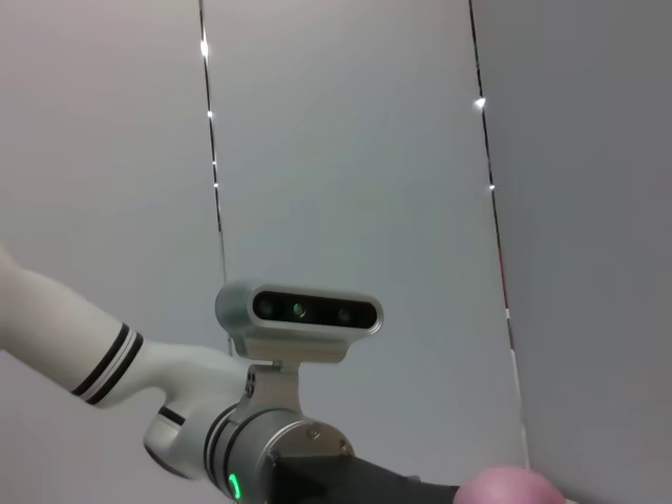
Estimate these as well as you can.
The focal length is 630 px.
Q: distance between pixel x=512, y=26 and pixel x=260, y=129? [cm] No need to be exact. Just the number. 37
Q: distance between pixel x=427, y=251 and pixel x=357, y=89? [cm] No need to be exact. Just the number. 25
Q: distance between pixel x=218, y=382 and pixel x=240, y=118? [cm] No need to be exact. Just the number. 50
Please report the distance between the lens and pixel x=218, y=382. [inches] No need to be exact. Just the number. 18
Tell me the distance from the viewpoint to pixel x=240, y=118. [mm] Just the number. 868
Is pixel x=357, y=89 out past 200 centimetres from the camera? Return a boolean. false
